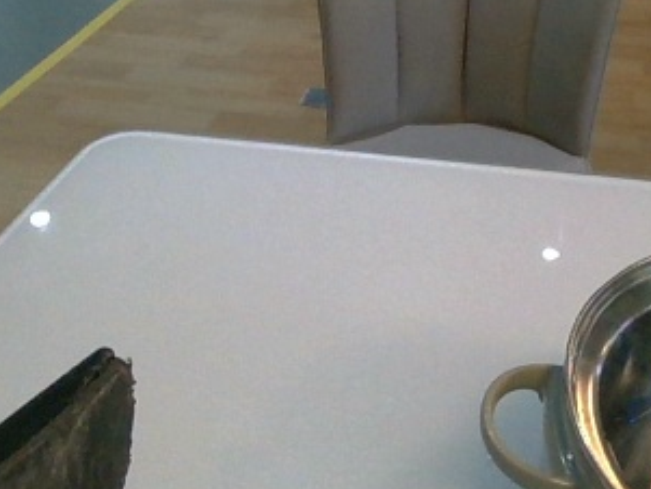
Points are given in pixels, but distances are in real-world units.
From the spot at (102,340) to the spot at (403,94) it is 97.9 cm.
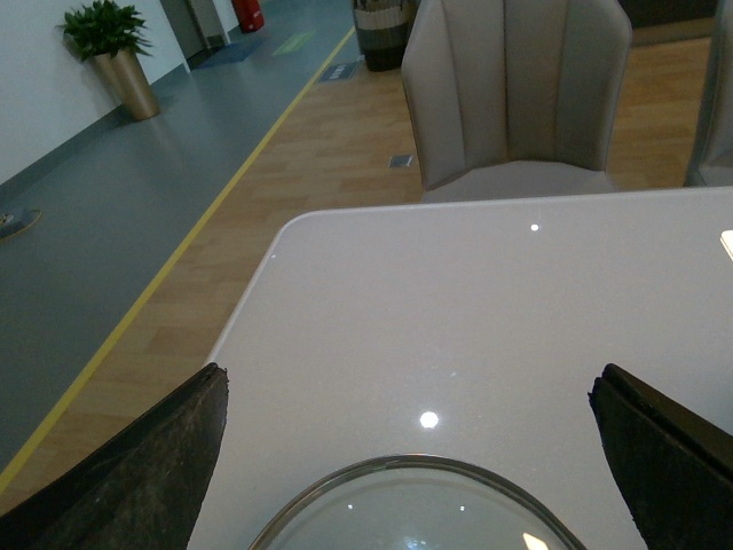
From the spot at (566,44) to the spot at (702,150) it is 39.4 cm.
